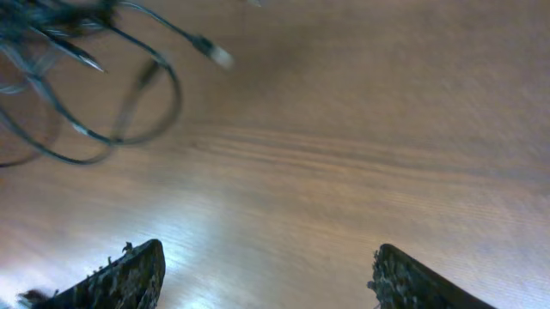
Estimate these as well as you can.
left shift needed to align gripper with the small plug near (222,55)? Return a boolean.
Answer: true
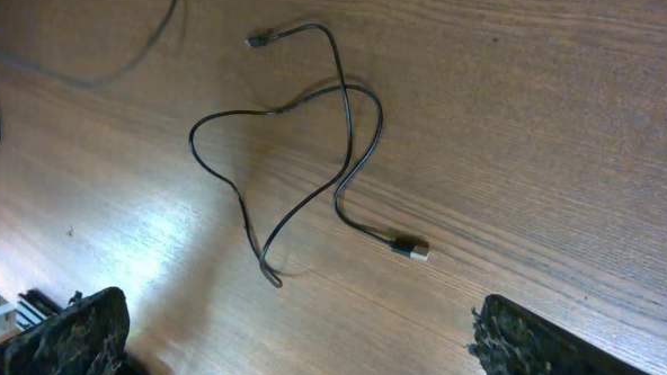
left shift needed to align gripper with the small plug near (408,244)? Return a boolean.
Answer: false
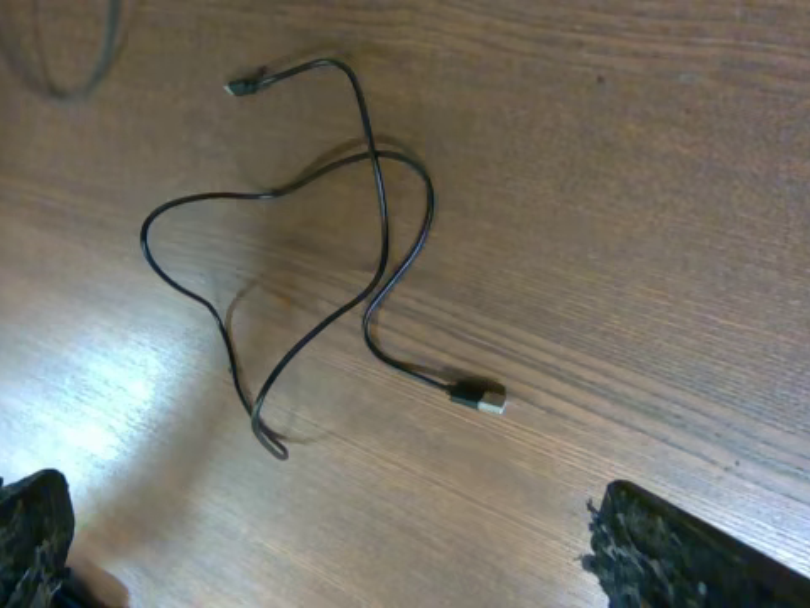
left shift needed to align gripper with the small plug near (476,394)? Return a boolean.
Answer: false
